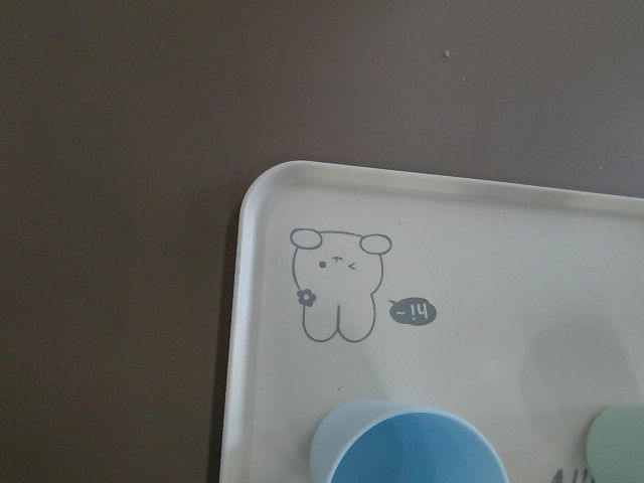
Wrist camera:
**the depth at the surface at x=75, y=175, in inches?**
9.8

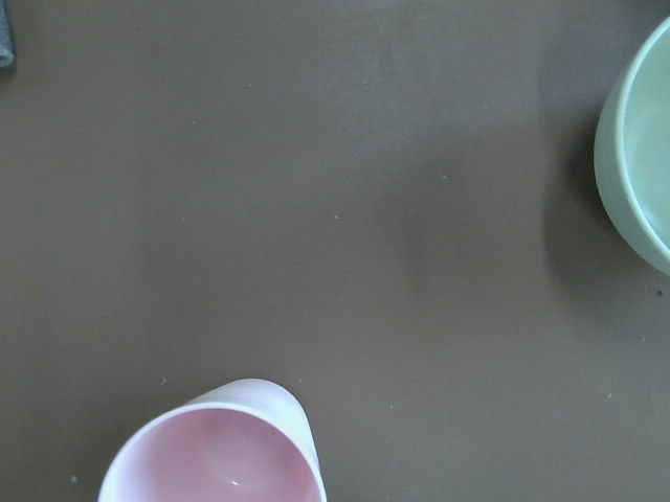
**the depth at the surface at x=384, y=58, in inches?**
9.8

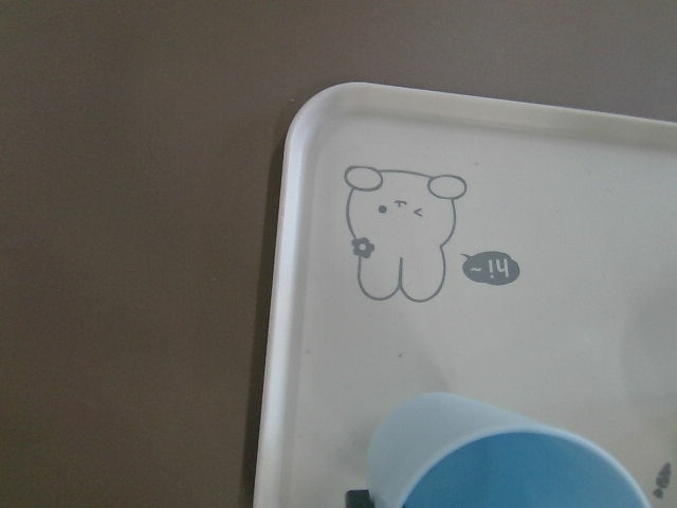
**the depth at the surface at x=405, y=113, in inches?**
9.4

